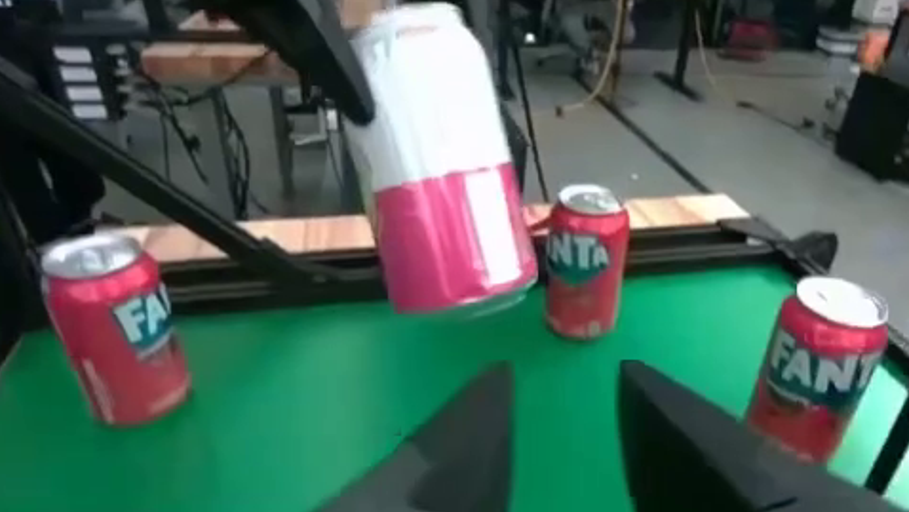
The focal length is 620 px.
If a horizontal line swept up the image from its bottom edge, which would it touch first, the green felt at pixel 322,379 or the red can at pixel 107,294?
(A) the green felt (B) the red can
(A) the green felt
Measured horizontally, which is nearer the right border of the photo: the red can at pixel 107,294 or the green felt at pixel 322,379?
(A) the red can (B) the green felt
(B) the green felt
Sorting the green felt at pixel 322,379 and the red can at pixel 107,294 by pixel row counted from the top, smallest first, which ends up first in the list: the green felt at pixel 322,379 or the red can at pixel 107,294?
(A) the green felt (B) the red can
(B) the red can
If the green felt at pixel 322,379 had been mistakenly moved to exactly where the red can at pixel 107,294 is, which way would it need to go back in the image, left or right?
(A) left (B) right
(B) right
